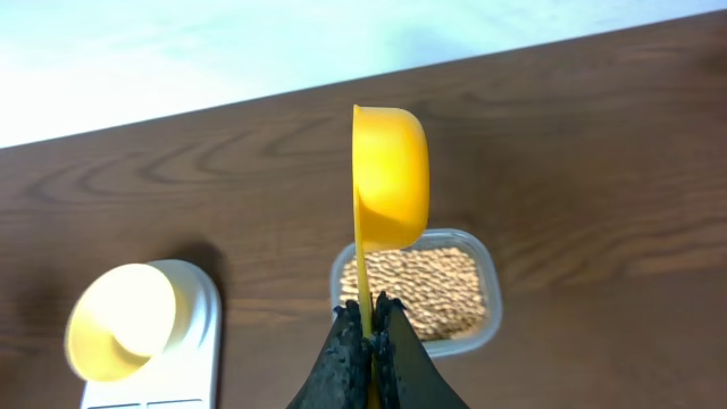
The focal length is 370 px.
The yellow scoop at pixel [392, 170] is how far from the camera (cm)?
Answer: 11.6 centimeters
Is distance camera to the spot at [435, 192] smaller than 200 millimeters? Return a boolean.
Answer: false
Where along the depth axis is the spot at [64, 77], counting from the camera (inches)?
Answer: 20.4 inches
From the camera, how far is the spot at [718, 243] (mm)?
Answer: 403 millimeters
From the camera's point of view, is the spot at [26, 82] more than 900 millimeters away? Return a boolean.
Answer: false
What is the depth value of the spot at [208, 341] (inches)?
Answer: 16.4 inches
